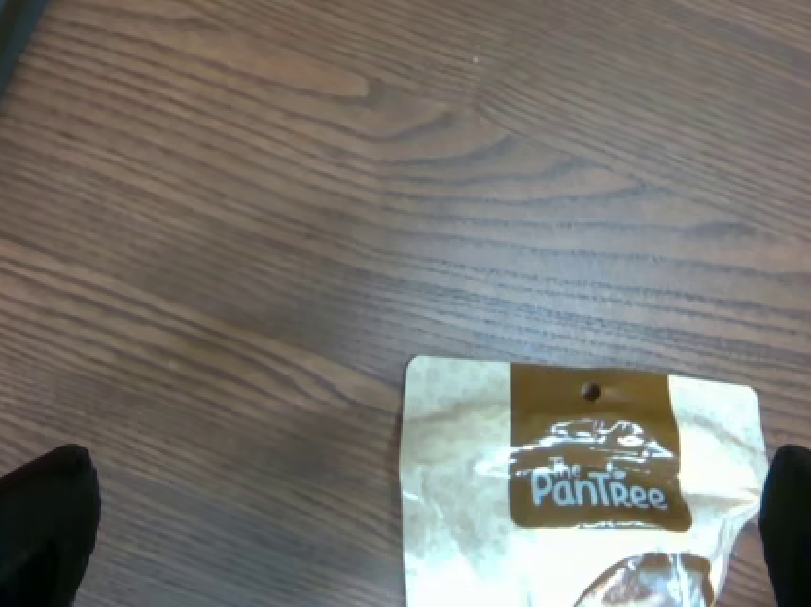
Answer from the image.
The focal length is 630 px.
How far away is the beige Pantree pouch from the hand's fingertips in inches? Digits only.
6.8
